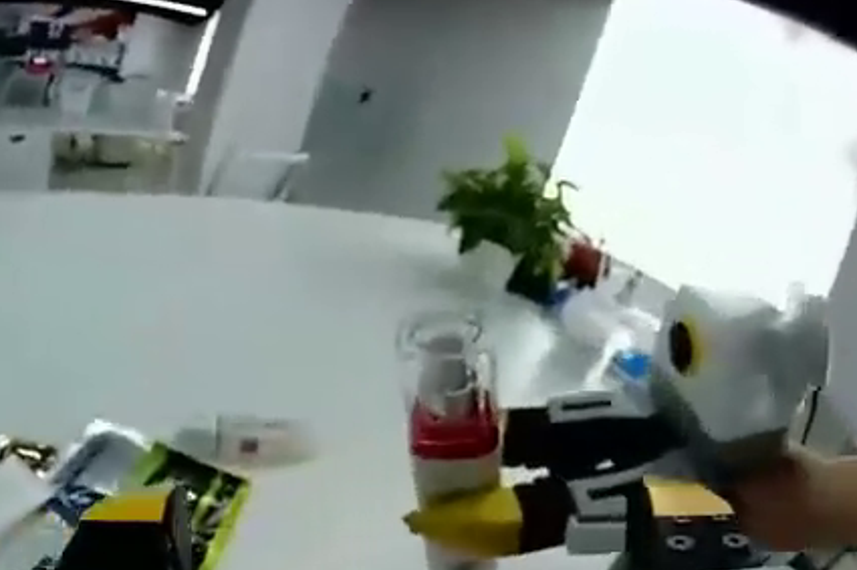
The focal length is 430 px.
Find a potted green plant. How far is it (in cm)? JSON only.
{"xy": [507, 204], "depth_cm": 99.7}
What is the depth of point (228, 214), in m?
1.00
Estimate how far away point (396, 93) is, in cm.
289.7
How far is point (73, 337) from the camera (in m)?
0.40
